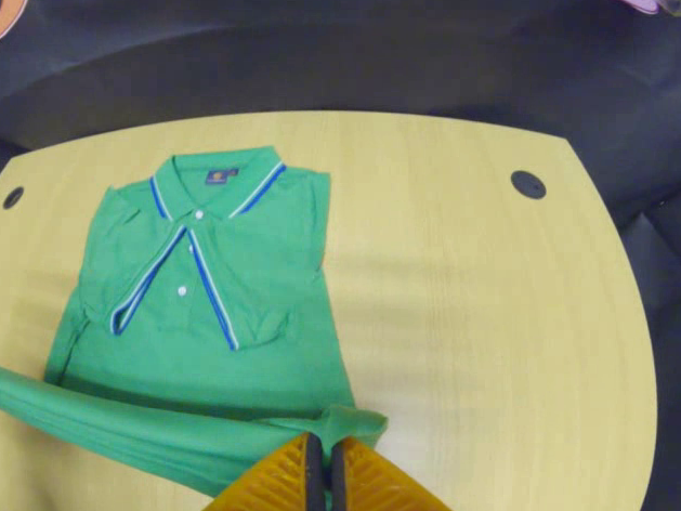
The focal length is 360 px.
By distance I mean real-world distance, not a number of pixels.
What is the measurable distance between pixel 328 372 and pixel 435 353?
10.0 centimetres

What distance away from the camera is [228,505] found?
0.243 feet

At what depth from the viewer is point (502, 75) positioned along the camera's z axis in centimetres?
40.1

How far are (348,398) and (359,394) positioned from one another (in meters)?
0.01

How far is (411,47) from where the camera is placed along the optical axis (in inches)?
14.89

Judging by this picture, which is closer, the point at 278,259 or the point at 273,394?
the point at 273,394

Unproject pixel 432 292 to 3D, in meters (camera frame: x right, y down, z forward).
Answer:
(0.092, 0.041, 0.333)

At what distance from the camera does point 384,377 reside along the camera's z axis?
285 mm

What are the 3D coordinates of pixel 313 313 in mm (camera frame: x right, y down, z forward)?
(-25, 61, 315)

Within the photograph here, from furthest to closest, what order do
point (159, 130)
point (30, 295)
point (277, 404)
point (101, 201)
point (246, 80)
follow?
point (159, 130), point (246, 80), point (101, 201), point (30, 295), point (277, 404)

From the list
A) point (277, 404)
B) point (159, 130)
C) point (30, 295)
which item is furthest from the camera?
point (159, 130)

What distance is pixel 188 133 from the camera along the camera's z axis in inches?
18.80

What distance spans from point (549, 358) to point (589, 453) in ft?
0.44

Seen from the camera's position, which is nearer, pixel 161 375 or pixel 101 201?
pixel 161 375

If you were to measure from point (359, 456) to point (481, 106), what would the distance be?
0.56 meters

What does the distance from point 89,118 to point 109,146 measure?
8.4 centimetres

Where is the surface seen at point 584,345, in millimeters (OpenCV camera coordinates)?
(270, 103, 298)

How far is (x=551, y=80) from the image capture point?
0.39 metres

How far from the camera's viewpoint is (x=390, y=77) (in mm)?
436

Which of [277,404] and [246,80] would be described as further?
[246,80]

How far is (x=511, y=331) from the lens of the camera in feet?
1.01

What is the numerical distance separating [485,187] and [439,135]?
0.415 feet

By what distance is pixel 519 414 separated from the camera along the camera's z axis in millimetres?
261
